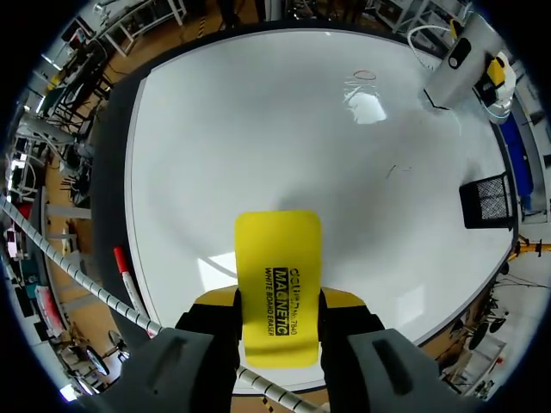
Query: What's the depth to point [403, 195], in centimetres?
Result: 18.3 centimetres
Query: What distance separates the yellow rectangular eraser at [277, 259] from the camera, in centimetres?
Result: 9.3 centimetres
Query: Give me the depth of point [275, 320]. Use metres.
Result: 0.089 metres
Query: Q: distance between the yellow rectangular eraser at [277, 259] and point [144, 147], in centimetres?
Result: 24.5 centimetres
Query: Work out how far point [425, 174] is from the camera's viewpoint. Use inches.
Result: 7.3 inches
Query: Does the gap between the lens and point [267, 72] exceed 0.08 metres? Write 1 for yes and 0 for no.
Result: 1
